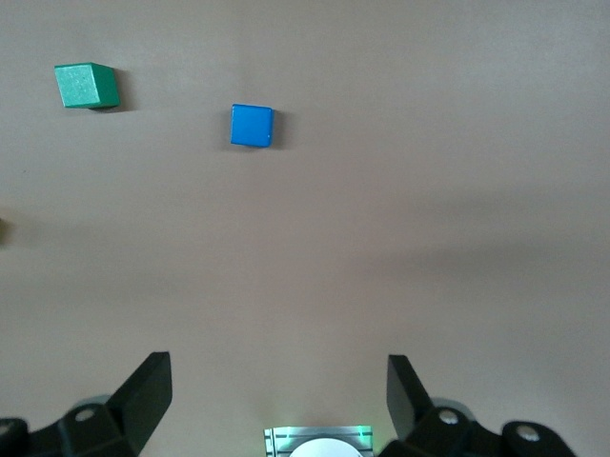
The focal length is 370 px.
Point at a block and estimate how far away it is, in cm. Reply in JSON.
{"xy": [88, 85], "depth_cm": 45.2}
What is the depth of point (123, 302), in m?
0.585
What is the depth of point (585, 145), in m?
0.507
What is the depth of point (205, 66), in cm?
48.7
